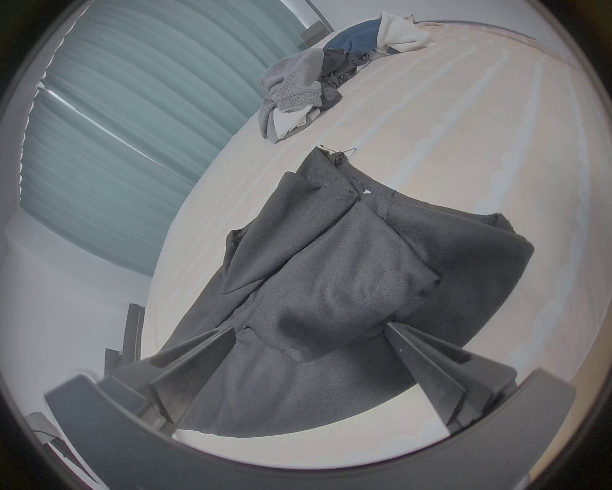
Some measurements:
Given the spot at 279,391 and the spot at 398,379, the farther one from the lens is the spot at 279,391.
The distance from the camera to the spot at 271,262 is 0.164 meters.
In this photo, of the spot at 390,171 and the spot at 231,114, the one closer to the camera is the spot at 390,171.
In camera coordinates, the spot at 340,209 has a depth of 0.138 meters.
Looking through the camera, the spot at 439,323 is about 0.072 meters away.
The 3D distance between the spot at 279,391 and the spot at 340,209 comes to 0.162 meters.
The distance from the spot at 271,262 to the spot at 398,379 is 0.141 meters.
